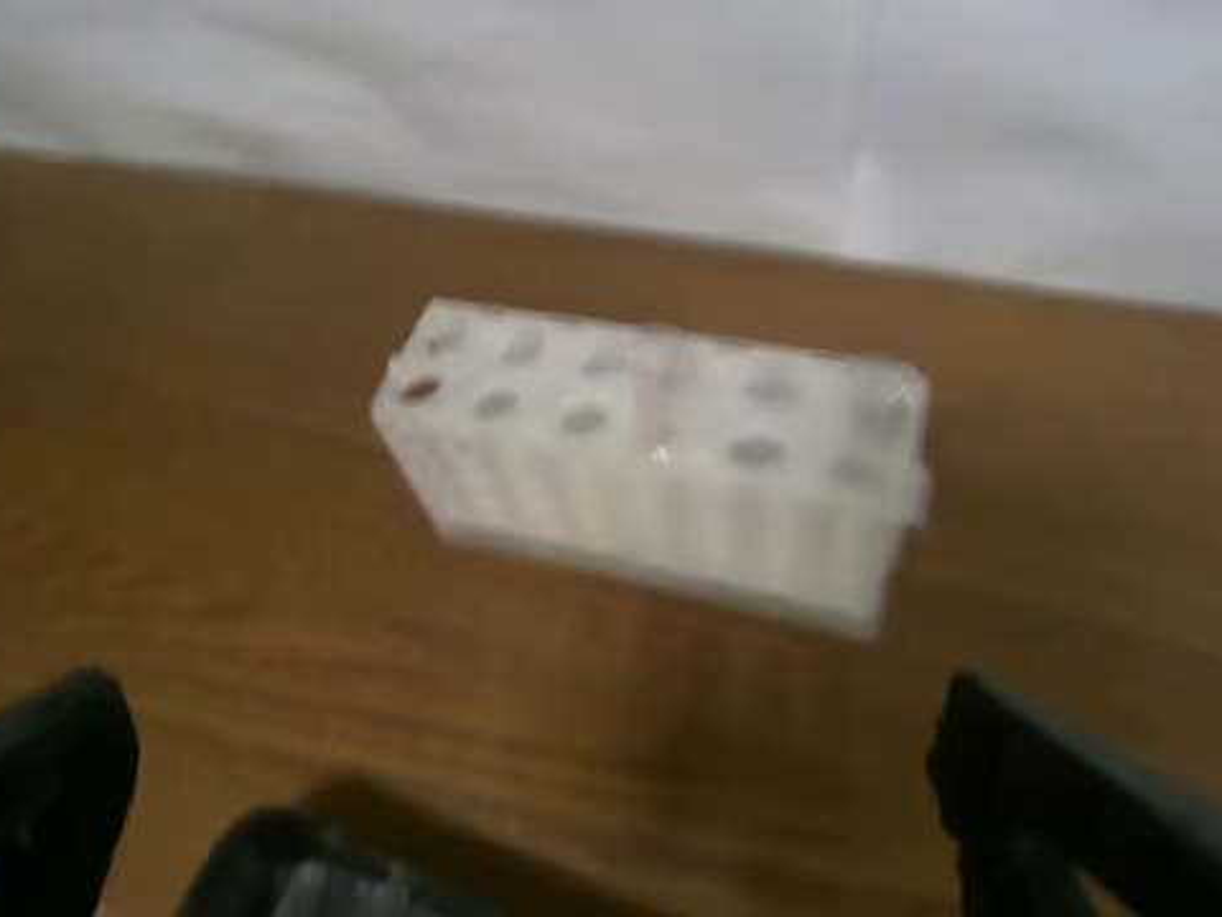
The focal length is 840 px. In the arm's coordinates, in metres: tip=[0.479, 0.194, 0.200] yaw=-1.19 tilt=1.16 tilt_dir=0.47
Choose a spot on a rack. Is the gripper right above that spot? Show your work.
Rack: pixel (650, 459)
Spot straight below the gripper: below the image
Gap right in the image ~ 0.014 m
Gap up in the image ~ 0.129 m
Image right, in the arm's axes = (cos(yaw), sin(yaw)) = (cos(-1.19), sin(-1.19)) = (0.372, -0.928)
Image up, in the arm's axes = (-sin(yaw), cos(yaw)) = (0.928, 0.372)
Move = gap right * image right + gap up * image up = 0.014 * (0.372, -0.928) + 0.129 * (0.928, 0.372) = (0.125, 0.035) m
New position = tip + move = (0.479, 0.194) + (0.125, 0.035) = (0.604, 0.229) m
Distance to move = sqrt(0.125**2 + 0.035**2) = 0.130 m
Lined up (within 0.02 m)? 0.130 >= 0.02, so no
